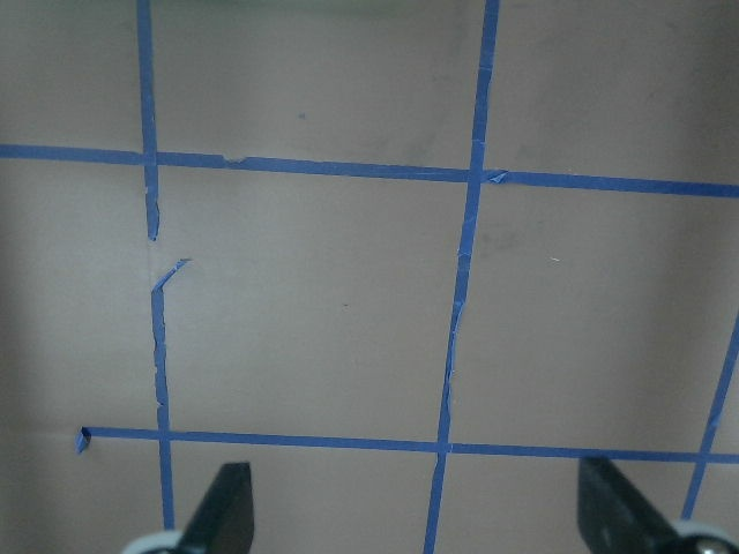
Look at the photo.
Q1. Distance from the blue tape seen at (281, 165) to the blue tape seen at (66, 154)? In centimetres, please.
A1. 15.7 cm

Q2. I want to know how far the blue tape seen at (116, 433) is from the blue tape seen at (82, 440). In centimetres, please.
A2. 2.9 cm

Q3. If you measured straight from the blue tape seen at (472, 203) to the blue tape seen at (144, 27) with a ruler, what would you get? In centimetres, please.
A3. 26.4 cm

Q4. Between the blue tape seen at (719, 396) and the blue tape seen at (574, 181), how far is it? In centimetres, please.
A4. 23.5 cm

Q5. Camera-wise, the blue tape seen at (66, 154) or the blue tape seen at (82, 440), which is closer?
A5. The blue tape seen at (66, 154)

